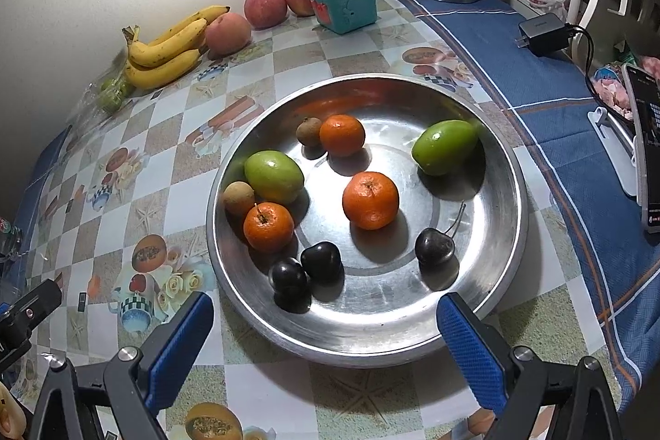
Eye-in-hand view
> Please state how far the orange at (371, 200) has to travel left/right, up/down and forward/back, in directions relative to the camera, to get to the teal box at (343, 3). In meters, please. Roughly is fine.
left 0.00 meters, up 0.27 meters, forward 0.11 meters
> Left or right: which way does the steel bowl at (376, 317) travel to reach the green apple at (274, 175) in this shot?
left
> Toward the teal box at (343, 3) in the image: is the steel bowl at (376, 317) moved up or down?
up
> Based on the image, is the orange at (371, 200) more than 0.02 meters across?
yes
